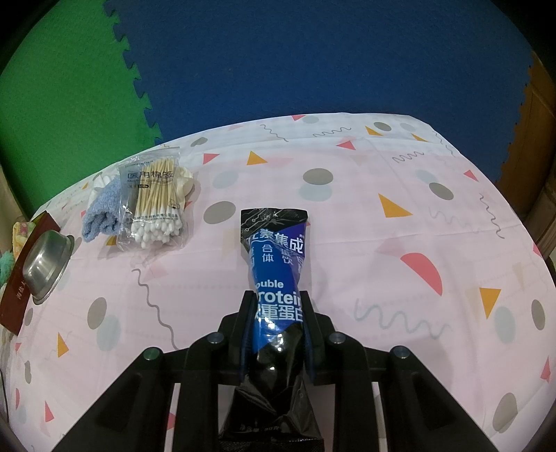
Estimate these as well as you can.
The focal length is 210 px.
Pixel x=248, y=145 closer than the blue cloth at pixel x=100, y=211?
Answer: no
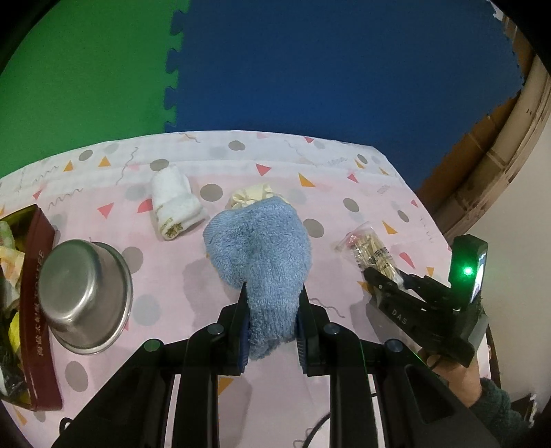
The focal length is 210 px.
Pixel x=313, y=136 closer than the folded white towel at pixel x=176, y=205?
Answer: no
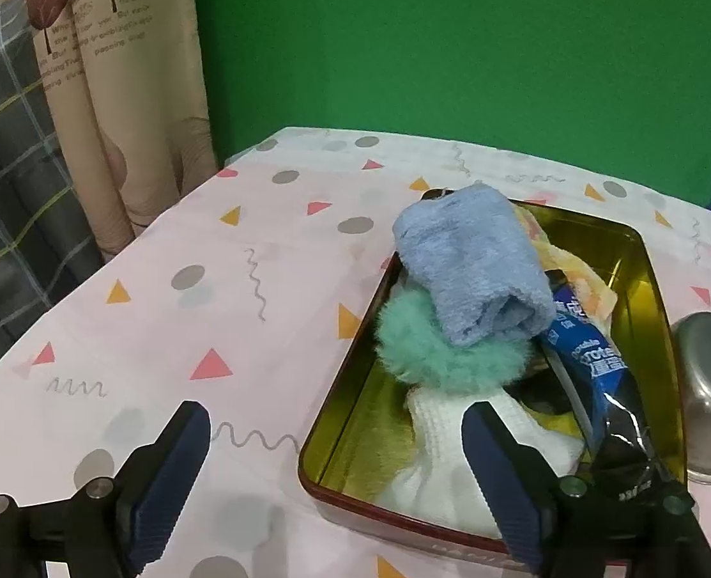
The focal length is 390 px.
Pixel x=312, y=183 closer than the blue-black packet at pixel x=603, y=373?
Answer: no
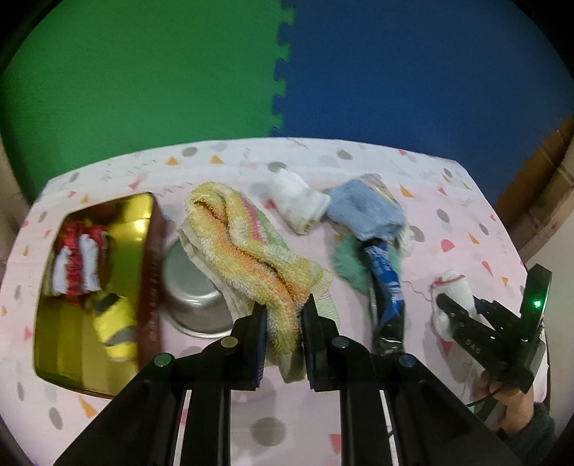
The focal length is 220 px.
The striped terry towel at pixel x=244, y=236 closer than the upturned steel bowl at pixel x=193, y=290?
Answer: yes
